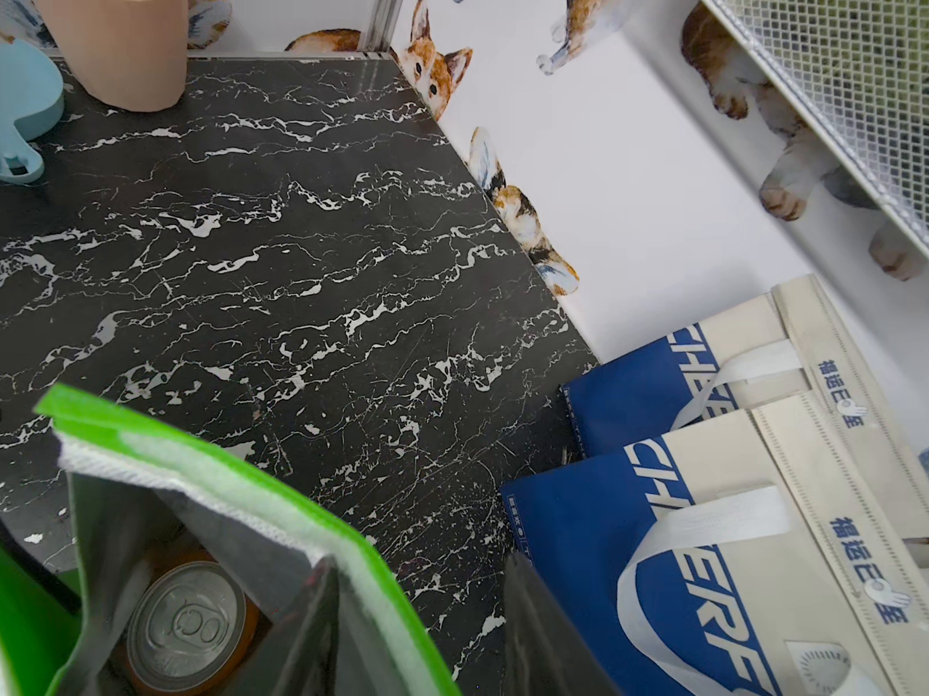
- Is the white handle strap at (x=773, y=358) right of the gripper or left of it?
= right
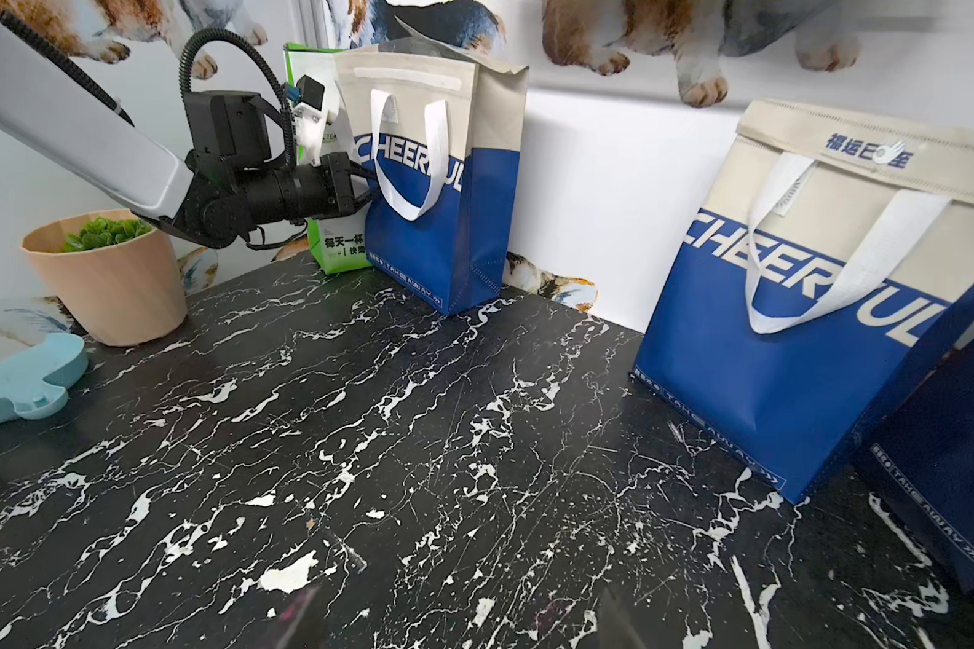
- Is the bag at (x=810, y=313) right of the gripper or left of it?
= right
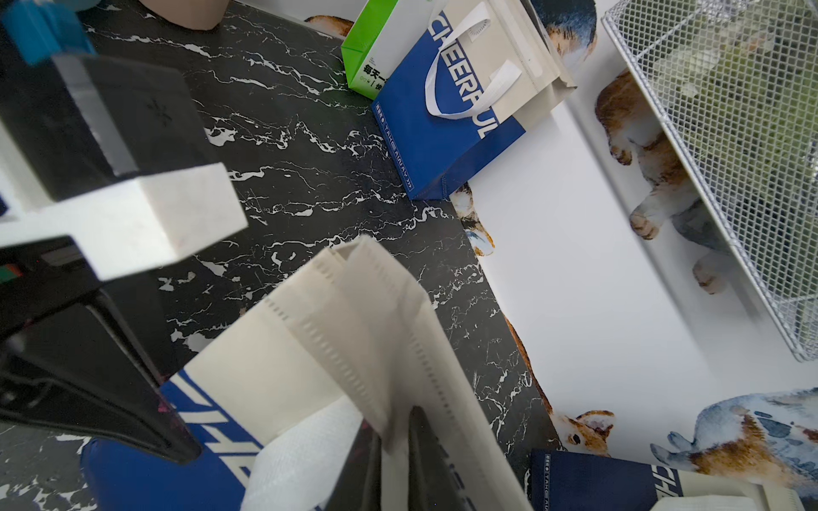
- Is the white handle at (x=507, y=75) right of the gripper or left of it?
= right
